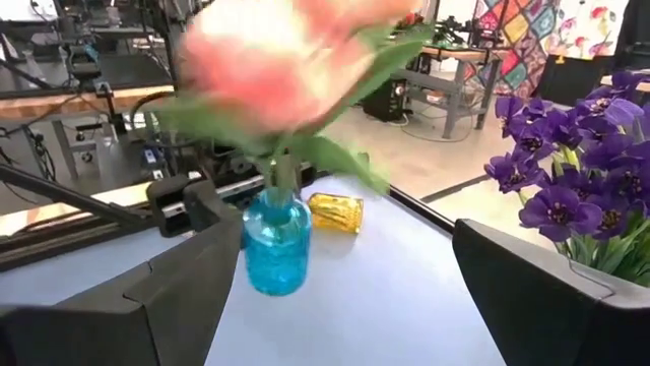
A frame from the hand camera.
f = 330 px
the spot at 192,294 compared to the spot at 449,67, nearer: The spot at 192,294.
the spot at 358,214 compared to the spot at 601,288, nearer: The spot at 601,288.
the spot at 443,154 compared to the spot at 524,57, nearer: The spot at 443,154.
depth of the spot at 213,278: 8.4 cm.
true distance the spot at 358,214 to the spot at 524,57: 502.7 cm.
